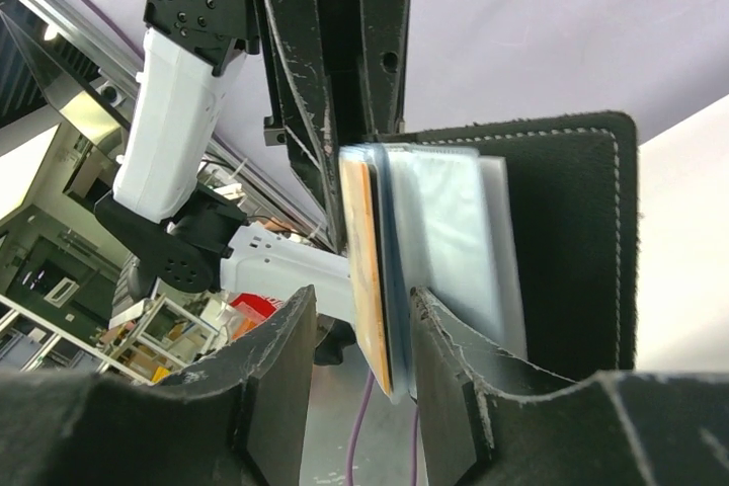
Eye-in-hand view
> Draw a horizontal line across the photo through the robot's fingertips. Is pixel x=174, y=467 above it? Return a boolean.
false
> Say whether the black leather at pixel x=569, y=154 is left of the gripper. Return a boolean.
false
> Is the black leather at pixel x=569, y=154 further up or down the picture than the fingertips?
up
